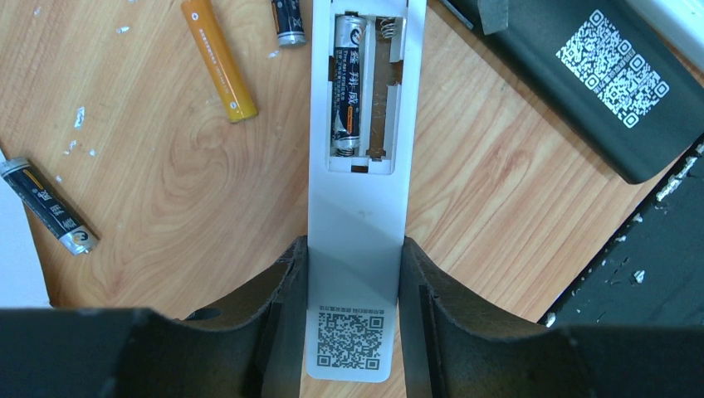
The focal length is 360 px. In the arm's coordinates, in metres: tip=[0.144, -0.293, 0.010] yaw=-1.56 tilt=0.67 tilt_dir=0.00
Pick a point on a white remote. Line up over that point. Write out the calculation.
White remote: at (357, 199)
Where the gripper would land: (355, 244)
Error right in the image ≈ 0.001 m
Error up in the image ≈ 0.024 m
Image right, in the arm's axes = (cos(yaw), sin(yaw)) = (cos(-1.56), sin(-1.56)) = (0.011, -1.000)
Image up, in the arm's axes = (-sin(yaw), cos(yaw)) = (1.000, 0.011)
Move = error right × image right + error up × image up = 0.001 × (0.011, -1.000) + 0.024 × (1.000, 0.011) = (0.024, -0.001) m
Target = tip + move = (0.144, -0.293) + (0.024, -0.001) = (0.168, -0.294) m
Distance to move = √(0.024² + (-0.001)²) = 0.024 m
Lined up already (within 0.02 m)? 0.024 ≥ 0.02, so no
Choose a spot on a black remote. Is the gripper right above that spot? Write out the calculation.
Black remote: at (606, 83)
Where the gripper would land: (355, 244)
Error right in the image ≈ 0.088 m
Error up in the image ≈ 0.065 m
Image right, in the arm's axes = (cos(yaw), sin(yaw)) = (cos(-1.56), sin(-1.56)) = (0.011, -1.000)
Image up, in the arm's axes = (-sin(yaw), cos(yaw)) = (1.000, 0.011)
Move = error right × image right + error up × image up = 0.088 × (0.011, -1.000) + 0.065 × (1.000, 0.011) = (0.066, -0.087) m
Target = tip + move = (0.144, -0.293) + (0.066, -0.087) = (0.210, -0.380) m
Distance to move = √(0.066² + (-0.087)²) = 0.109 m
Lined up (within 0.02 m)? 0.109 ≥ 0.02, so no
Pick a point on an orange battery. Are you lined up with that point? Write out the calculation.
Orange battery: at (219, 60)
Where the gripper would land: (355, 244)
Error right in the image ≈ -0.048 m
Error up in the image ≈ 0.071 m
Image right, in the arm's axes = (cos(yaw), sin(yaw)) = (cos(-1.56), sin(-1.56)) = (0.011, -1.000)
Image up, in the arm's axes = (-sin(yaw), cos(yaw)) = (1.000, 0.011)
Move = error right × image right + error up × image up = -0.048 × (0.011, -1.000) + 0.071 × (1.000, 0.011) = (0.070, 0.049) m
Target = tip + move = (0.144, -0.293) + (0.070, 0.049) = (0.214, -0.244) m
Distance to move = √(0.070² + 0.049²) = 0.085 m
Lined up (within 0.02 m)? 0.085 ≥ 0.02, so no
